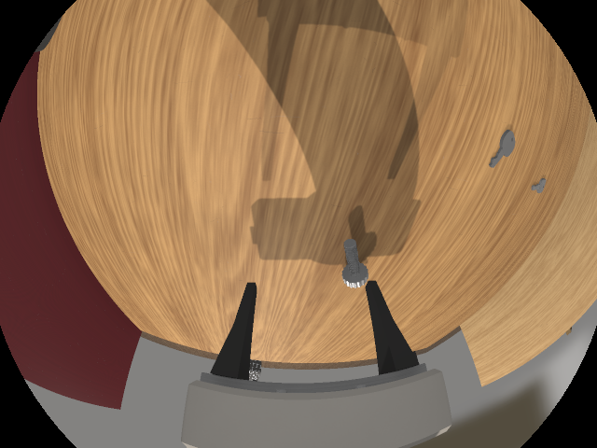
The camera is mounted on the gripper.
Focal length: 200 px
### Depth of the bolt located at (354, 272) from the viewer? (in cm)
15.8 centimetres

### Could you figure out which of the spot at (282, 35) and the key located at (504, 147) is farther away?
the key located at (504, 147)

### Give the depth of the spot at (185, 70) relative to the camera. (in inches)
3.1 inches

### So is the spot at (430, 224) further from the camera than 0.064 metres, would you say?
yes

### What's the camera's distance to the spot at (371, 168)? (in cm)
12.1 centimetres

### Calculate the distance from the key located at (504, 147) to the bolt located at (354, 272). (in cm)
18.7 centimetres

